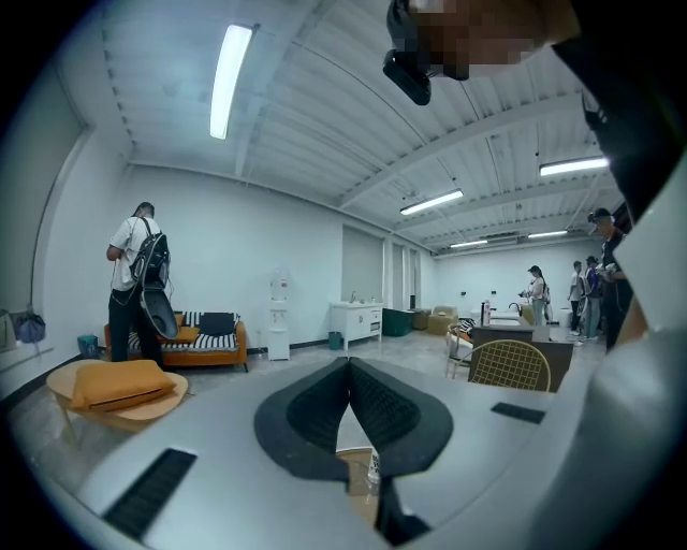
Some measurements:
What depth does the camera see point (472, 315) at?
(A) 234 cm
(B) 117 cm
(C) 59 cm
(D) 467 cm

(D) 467 cm

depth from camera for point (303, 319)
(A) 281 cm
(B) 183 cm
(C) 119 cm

(A) 281 cm

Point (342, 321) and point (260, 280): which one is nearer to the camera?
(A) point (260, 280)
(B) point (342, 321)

(A) point (260, 280)

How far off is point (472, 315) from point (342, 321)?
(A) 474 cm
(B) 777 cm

(A) 474 cm

